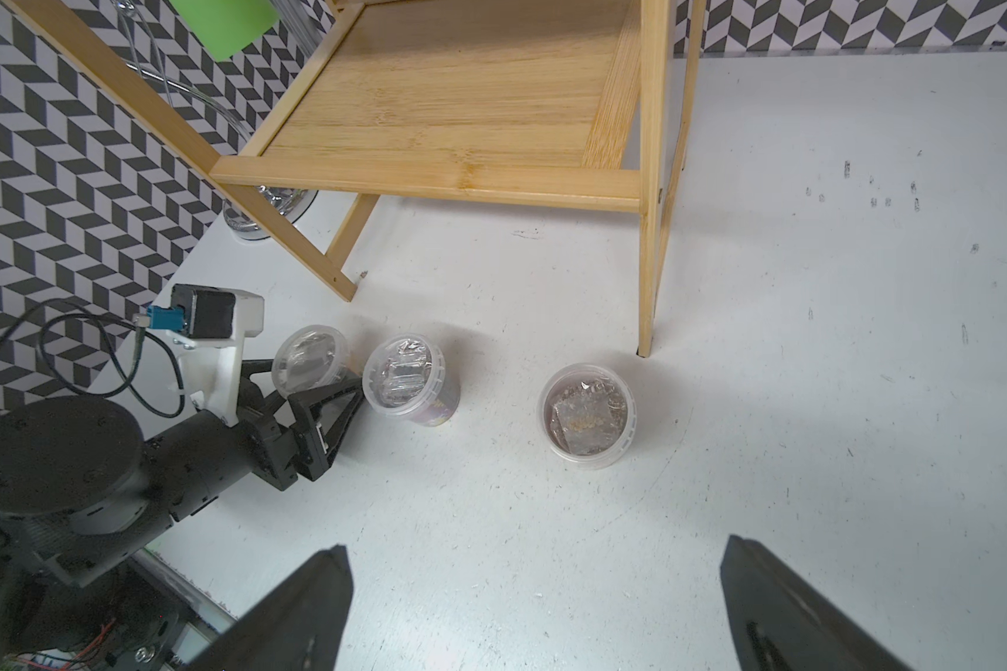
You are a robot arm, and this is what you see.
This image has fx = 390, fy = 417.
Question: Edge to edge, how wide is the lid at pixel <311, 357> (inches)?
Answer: Close to 2.8 in.

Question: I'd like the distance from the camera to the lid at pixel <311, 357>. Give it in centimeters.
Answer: I'd estimate 34.7 cm.

